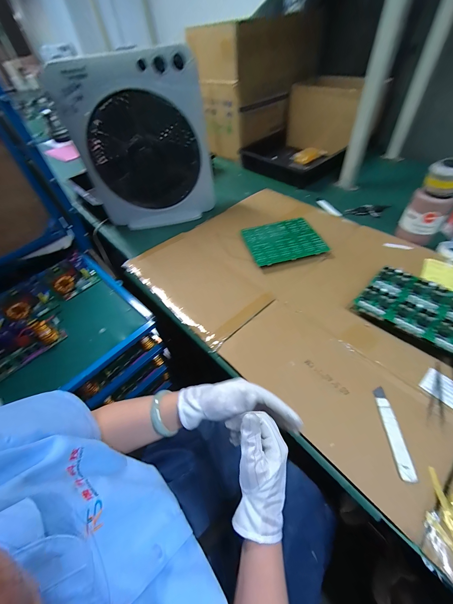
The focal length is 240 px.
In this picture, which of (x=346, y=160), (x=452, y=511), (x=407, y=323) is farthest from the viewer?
(x=346, y=160)

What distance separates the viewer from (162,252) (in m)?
0.72

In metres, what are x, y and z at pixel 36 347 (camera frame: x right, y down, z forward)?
(-0.530, 0.126, 0.675)

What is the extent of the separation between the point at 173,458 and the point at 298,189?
0.97 meters

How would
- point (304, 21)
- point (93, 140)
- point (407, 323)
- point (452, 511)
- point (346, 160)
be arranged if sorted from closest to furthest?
point (452, 511)
point (407, 323)
point (93, 140)
point (346, 160)
point (304, 21)

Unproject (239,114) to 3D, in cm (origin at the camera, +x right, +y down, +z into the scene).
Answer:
(5.7, -78.7, 102.1)

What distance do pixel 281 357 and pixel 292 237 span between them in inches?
14.65

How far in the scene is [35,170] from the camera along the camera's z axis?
2.316ft

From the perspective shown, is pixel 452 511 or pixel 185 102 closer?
pixel 452 511

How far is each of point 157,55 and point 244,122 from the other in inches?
23.31

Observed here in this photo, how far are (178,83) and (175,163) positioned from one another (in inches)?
7.44

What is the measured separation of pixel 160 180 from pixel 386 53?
2.315 feet

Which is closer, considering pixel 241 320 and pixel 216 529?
pixel 216 529

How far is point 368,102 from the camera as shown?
0.72m

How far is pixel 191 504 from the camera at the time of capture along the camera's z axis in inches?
14.71

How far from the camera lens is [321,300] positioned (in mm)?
577

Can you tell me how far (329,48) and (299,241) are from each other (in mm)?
1130

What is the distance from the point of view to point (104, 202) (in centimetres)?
80.4

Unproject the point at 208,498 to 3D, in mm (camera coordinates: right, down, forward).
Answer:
(-30, 325, 401)

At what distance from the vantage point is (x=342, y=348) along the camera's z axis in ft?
1.61

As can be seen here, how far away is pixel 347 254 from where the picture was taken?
67.3 cm

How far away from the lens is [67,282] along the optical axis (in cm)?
79.3

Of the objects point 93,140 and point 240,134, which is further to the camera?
point 240,134
